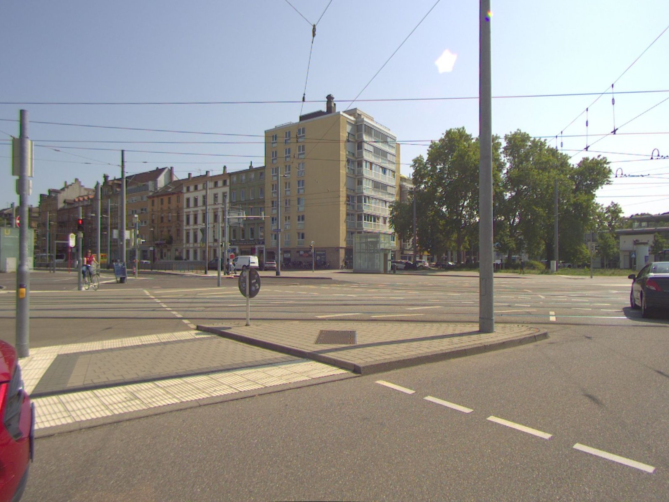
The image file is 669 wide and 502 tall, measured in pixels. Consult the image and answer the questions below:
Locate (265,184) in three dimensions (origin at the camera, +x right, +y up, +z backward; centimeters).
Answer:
(-1189, 1092, -7010)

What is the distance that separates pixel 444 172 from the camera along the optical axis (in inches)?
2318

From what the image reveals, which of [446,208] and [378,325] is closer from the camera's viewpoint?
[378,325]

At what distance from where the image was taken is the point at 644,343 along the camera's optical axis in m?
7.20

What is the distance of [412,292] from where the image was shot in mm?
16372

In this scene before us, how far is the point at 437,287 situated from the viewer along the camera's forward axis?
1994cm

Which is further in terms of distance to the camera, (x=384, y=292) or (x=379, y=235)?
(x=379, y=235)

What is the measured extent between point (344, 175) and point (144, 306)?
177ft

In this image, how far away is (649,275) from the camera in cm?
1033

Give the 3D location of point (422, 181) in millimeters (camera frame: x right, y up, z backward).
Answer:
(13558, 10294, -64472)

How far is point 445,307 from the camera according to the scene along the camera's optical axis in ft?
38.4

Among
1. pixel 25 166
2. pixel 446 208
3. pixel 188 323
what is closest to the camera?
pixel 25 166

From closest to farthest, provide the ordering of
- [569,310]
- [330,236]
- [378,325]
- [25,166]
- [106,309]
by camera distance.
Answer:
1. [25,166]
2. [378,325]
3. [106,309]
4. [569,310]
5. [330,236]

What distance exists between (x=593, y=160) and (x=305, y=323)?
70.9m

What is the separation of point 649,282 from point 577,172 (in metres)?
63.1

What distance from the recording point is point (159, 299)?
1306cm

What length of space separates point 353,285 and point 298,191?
47167mm

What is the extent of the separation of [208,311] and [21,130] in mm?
5610

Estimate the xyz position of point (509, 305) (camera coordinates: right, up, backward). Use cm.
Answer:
(508, -152, -1218)

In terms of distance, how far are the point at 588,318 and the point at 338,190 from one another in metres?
53.5

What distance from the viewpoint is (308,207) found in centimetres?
6478

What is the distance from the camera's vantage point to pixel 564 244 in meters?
67.8

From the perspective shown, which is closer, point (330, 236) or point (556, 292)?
point (556, 292)
